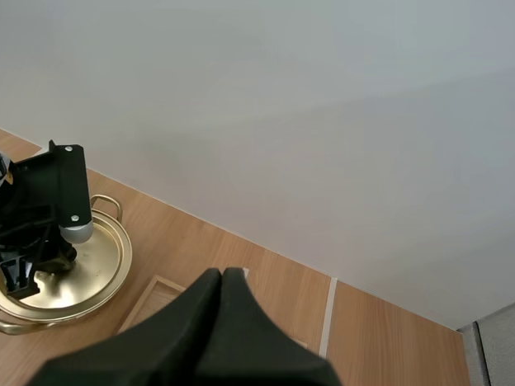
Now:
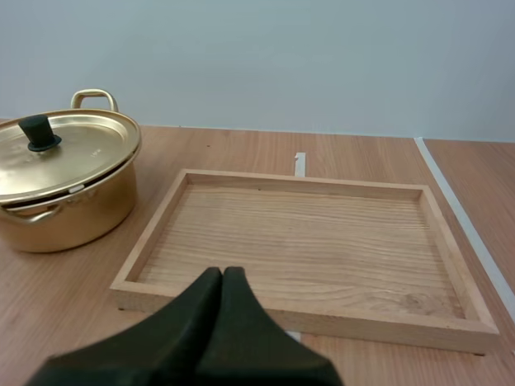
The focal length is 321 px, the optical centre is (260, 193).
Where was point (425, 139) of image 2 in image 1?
[338, 281]
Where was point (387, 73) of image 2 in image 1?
[324, 240]
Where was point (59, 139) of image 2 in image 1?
[75, 254]
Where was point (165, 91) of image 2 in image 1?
[163, 182]
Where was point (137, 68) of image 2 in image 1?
[146, 162]
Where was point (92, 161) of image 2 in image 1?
[94, 283]
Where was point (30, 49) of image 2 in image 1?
[65, 116]
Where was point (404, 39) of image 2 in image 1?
[341, 229]
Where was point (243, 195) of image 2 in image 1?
hidden
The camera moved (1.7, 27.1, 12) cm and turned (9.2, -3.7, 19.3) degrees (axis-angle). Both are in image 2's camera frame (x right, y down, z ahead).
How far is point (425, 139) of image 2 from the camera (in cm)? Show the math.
In image 1: (338, 281)
Lens distortion: small
Corrected for the turn = (338, 281) rotated by (-9.2, 3.7, -19.3) degrees = (401, 303)
Disparity in y = 303 − 139 = 164 px
Pixels from centre = 303 − 193 = 110 px
Depth = (focal length × move down − pixels from centre × move ahead) ÷ disparity = (321 × 27.1 − 110 × 12) ÷ 164 = (8699.1 − 1320) ÷ 164 = 7379.1 ÷ 164 = 45.0 cm
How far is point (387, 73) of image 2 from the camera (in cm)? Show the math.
In image 1: (324, 240)
Lens distortion: small
Corrected for the turn = (324, 240) rotated by (-9.2, 3.7, -19.3) degrees = (369, 266)
Disparity in y = 266 − 73 = 193 px
Pixels from centre = 266 − 193 = 73 px
Depth = (focal length × move down − pixels from centre × move ahead) ÷ disparity = (321 × 27.1 − 73 × 12) ÷ 193 = (8699.1 − 876) ÷ 193 = 7823.1 ÷ 193 = 40.5 cm
